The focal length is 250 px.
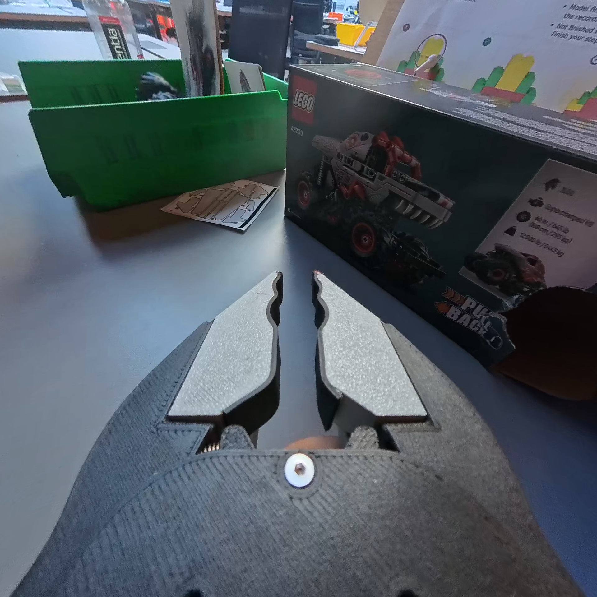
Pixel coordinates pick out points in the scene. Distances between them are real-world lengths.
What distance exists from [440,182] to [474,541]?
0.179 meters

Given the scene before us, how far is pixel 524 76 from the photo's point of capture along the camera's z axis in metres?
0.224

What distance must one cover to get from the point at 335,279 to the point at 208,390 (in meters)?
0.196

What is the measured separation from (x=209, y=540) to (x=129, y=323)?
0.202 m

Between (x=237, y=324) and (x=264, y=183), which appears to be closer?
(x=237, y=324)

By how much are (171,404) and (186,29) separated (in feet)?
1.487

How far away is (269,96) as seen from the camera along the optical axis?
30.3 cm

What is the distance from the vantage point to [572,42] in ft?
0.669

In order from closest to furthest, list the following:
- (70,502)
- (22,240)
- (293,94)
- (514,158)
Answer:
(70,502), (514,158), (293,94), (22,240)

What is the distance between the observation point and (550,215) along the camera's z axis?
130 millimetres

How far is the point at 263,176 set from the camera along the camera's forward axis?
38.1 cm

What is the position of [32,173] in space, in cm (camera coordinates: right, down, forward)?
(-36.0, -16.9, 33.9)

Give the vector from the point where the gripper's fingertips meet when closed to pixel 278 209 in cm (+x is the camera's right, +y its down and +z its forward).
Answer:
(-2.6, -10.1, 17.3)

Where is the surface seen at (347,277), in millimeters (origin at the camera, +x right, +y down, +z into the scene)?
(50, -21, 253)

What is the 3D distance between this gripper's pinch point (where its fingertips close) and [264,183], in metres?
0.271

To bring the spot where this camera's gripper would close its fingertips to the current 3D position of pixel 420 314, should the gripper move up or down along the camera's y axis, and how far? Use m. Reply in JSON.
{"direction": "down", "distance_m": 0.028}

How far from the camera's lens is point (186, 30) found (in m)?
0.314

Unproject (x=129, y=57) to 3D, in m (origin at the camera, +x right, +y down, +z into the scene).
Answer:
(-0.316, -0.452, 0.470)

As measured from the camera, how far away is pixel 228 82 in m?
0.418

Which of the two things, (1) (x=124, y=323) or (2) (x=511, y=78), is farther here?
(2) (x=511, y=78)

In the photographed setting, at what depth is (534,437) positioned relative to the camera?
0.550 ft

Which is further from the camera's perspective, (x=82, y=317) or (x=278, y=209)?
(x=278, y=209)

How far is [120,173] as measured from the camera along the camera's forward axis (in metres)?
0.274

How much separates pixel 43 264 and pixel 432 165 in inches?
13.34

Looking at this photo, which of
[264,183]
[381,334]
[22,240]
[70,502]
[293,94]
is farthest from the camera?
[264,183]

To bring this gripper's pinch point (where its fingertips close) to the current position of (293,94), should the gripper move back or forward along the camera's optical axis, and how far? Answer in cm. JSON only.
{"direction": "forward", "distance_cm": 6.6}

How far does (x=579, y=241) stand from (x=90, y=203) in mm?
410
